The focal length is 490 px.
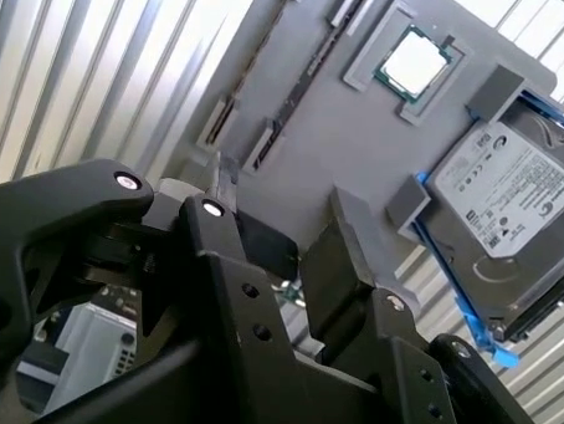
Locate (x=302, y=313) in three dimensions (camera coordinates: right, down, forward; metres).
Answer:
(0.018, 0.092, 0.442)

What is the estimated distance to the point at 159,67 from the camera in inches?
13.07

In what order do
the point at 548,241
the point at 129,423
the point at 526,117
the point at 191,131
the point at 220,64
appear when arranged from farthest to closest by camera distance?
the point at 191,131
the point at 220,64
the point at 526,117
the point at 548,241
the point at 129,423

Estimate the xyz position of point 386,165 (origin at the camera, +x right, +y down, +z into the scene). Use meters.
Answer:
(0.077, -0.034, 0.368)

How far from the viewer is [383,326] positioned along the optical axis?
0.107m

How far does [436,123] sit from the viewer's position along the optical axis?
13.97 inches

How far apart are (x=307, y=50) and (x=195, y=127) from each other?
9.4 centimetres

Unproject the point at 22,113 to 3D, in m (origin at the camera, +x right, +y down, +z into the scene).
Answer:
(-0.185, -0.070, 0.342)

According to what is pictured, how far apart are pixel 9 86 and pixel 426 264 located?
1.144 feet

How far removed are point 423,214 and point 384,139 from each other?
60mm

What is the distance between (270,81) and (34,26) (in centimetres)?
15.9

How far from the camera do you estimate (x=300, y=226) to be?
391 mm

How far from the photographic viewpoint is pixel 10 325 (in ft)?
0.197

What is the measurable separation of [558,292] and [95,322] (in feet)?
0.958

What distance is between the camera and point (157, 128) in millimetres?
351

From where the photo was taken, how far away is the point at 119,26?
31.8 centimetres

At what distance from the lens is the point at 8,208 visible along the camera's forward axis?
77 millimetres

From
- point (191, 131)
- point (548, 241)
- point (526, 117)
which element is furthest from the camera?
point (191, 131)

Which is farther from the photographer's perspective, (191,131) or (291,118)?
(191,131)

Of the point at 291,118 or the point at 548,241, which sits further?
the point at 291,118

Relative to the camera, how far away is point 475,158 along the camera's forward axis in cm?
32.9

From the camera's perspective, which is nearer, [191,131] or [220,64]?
[220,64]

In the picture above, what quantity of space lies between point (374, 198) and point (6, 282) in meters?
0.335
